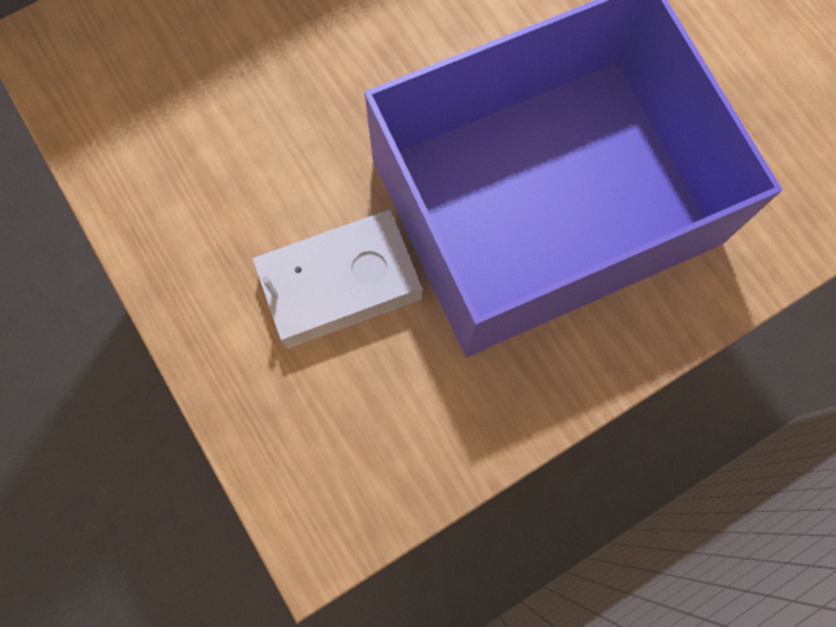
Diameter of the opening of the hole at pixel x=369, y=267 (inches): 1.5
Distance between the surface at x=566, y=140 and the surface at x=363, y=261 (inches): 11.3
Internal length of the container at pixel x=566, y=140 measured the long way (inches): 12.4
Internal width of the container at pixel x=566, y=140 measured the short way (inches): 9.8
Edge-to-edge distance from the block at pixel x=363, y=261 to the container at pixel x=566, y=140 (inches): 0.4
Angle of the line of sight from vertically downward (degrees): 15
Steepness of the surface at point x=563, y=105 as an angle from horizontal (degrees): 0
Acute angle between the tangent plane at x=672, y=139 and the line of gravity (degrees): 0
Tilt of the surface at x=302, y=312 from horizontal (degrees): 0
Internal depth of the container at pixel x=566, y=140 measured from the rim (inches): 5.8
